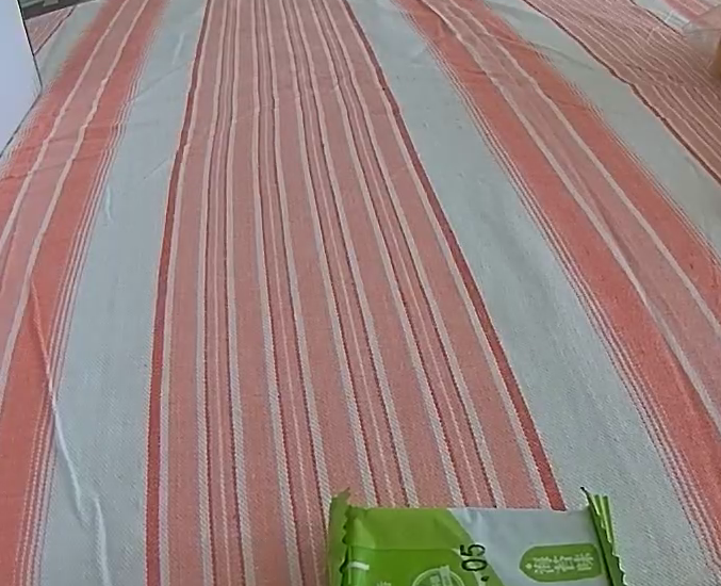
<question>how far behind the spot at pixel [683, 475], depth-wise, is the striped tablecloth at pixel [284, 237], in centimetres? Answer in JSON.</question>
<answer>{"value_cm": 6.6}</answer>
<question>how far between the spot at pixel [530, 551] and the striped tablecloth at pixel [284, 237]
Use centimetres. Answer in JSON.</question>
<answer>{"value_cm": 11.7}</answer>
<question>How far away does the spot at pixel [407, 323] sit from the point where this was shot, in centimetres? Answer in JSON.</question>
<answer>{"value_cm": 16.1}</answer>
